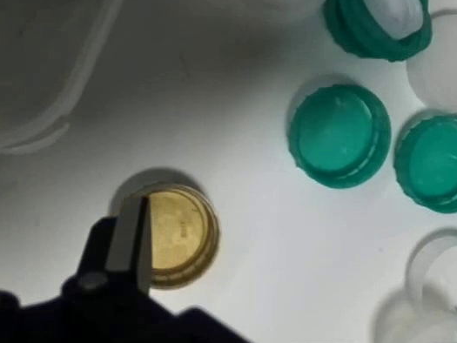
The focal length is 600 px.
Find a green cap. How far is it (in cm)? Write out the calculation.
Location: (340, 129)
Opposite edges: (308, 175), (373, 95)
Size in pixels = √((373 − 308)² + (175 − 95)²) = 103 px
True size ≈ 4.1 cm
Distance from the camera = focal length × true size / size in pixels = 600 × 4.1 / 103 = 23.9 cm
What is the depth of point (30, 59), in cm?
20.6
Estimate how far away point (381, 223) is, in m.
0.247
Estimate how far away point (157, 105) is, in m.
0.219
